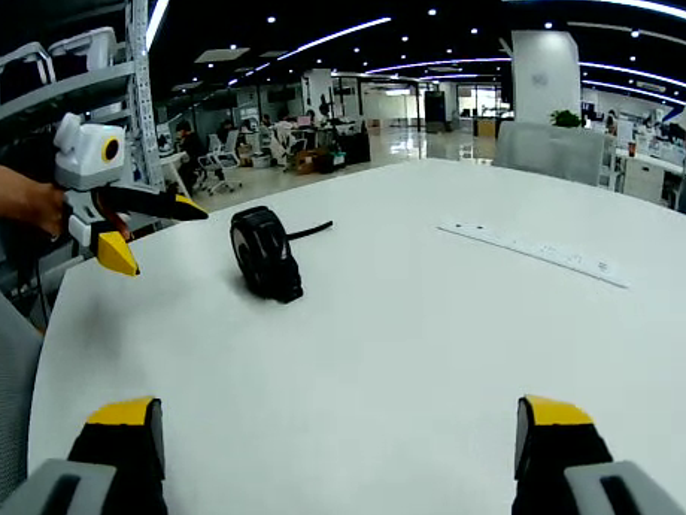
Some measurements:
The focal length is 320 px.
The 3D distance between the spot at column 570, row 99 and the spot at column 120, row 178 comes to 229 inches.
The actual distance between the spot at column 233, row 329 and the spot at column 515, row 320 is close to 10 inches.
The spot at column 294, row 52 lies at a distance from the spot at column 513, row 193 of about 243 inches.
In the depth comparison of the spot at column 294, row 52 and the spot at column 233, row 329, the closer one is the spot at column 233, row 329.
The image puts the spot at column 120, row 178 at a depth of 12 inches.
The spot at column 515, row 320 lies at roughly 10 inches from the camera.
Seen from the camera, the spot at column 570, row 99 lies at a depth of 146 inches.
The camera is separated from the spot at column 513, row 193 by 24 inches.
